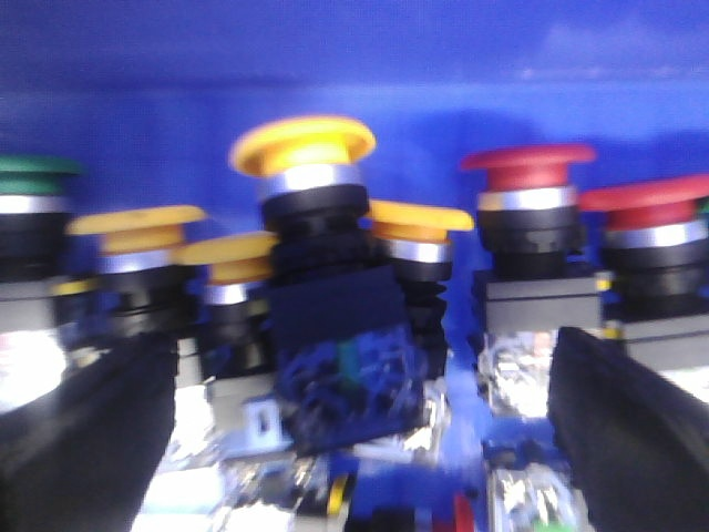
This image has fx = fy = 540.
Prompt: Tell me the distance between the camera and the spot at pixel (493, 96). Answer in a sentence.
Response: The distance between the lens and the spot at pixel (493, 96) is 173 millimeters.

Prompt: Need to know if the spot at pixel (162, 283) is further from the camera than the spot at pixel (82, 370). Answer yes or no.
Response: yes

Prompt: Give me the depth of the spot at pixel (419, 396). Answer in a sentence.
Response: The spot at pixel (419, 396) appears at a camera distance of 120 millimeters.

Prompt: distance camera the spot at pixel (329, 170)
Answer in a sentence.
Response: Seen from the camera, the spot at pixel (329, 170) lies at a depth of 130 millimeters.

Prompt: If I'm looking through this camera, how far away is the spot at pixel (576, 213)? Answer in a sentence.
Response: The camera is separated from the spot at pixel (576, 213) by 150 millimeters.

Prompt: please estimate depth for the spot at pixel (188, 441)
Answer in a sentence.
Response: The camera sees the spot at pixel (188, 441) at a depth of 156 millimeters.

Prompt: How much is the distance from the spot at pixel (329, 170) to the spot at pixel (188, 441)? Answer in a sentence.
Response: A straight line from the spot at pixel (329, 170) to the spot at pixel (188, 441) would be 88 millimeters long.

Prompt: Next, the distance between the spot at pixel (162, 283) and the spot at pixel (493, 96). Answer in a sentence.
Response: The distance from the spot at pixel (162, 283) to the spot at pixel (493, 96) is 115 millimeters.

